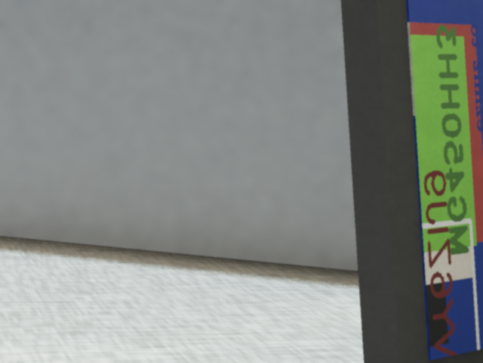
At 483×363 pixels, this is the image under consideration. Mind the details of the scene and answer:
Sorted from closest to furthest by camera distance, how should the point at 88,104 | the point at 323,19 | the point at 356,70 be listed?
the point at 356,70 → the point at 323,19 → the point at 88,104

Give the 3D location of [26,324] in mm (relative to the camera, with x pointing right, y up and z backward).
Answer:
(-60, -40, -464)

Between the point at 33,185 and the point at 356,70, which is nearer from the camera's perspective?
the point at 356,70

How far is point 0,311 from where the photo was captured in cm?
48.6

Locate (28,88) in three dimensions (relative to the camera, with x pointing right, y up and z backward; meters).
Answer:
(-0.084, 0.037, -0.658)

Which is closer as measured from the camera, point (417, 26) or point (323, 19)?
point (417, 26)

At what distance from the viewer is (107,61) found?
0.63m

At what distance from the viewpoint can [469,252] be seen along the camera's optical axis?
315 millimetres

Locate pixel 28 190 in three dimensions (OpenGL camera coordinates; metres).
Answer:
(-0.084, -0.003, -0.661)

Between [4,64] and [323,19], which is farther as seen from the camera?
[4,64]

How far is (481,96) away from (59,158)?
1.147 feet

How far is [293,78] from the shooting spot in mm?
587

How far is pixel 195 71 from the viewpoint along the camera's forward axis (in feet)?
2.00

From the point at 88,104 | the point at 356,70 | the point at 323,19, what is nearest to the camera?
the point at 356,70

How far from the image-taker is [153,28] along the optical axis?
24.44 inches

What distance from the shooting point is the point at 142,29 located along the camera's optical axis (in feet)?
2.05

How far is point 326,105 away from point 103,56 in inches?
4.00

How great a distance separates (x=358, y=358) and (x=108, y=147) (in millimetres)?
239

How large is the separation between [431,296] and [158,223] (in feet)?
1.07

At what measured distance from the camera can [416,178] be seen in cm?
30.5

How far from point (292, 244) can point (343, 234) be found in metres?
0.02

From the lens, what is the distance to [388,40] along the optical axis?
30.0 centimetres

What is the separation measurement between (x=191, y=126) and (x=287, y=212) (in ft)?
0.17
